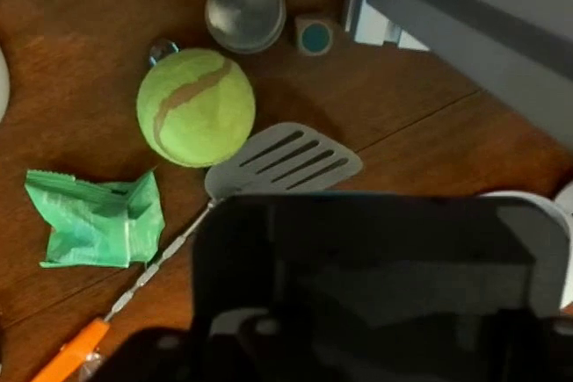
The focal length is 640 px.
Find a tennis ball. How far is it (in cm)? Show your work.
Position in the image: (194, 94)
Endpoints: (195, 49), (195, 167)
Size in pixels = 167 − 49 = 118 px
True size ≈ 6.0 cm
Distance from the camera = focal length × true size / size in pixels = 640 × 6.0 / 118 = 32.5 cm
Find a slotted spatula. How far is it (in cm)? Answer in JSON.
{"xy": [287, 160], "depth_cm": 37.6}
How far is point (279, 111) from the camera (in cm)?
39.6
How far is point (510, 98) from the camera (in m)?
0.187
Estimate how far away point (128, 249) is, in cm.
40.4
